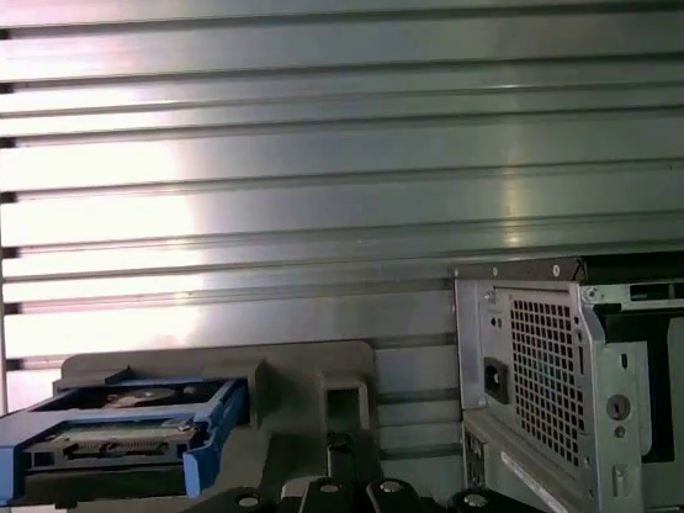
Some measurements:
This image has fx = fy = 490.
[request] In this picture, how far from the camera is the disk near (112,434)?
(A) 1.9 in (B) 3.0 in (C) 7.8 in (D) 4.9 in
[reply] C
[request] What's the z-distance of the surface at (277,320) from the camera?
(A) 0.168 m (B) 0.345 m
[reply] B
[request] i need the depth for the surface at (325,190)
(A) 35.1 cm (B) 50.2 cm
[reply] A
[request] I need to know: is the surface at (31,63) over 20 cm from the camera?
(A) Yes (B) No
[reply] A
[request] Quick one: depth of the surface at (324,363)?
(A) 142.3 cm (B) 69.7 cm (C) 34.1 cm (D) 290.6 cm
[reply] C
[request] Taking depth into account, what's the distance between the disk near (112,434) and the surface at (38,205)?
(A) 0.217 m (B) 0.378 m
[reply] A
